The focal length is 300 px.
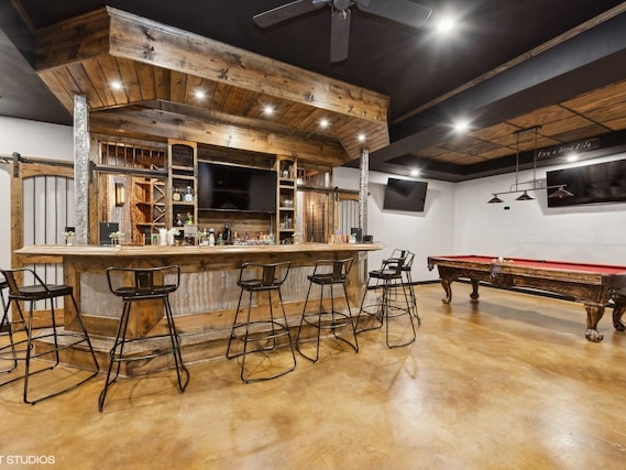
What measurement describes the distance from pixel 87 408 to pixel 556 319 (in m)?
5.98

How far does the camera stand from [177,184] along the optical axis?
4583 millimetres

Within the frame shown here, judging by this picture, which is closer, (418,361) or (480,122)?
(418,361)

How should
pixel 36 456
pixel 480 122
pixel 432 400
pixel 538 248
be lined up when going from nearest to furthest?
1. pixel 36 456
2. pixel 432 400
3. pixel 480 122
4. pixel 538 248

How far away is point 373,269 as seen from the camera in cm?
704

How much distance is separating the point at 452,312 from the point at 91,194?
18.9ft

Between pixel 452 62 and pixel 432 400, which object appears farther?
pixel 452 62

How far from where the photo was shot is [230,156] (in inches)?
205

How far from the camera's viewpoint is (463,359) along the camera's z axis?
3144mm

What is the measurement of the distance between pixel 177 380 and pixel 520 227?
7438 millimetres

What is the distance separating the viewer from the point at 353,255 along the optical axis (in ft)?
13.3

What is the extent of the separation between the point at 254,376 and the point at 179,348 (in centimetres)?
76

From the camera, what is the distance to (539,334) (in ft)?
13.0

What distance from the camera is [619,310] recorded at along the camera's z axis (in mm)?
3975

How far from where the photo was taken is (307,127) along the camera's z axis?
413 centimetres

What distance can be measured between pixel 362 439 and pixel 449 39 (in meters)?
3.43

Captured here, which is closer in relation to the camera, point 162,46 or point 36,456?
point 36,456

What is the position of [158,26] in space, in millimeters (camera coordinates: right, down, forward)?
(-1334, -1802, 2594)

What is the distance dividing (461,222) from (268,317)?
264 inches

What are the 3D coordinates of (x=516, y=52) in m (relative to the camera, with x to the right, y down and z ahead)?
(2.03, -1.82, 2.95)

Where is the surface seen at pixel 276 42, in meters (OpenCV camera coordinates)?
(-0.35, -1.85, 2.87)

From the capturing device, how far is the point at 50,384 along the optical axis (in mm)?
2578

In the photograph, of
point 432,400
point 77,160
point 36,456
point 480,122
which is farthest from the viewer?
point 480,122
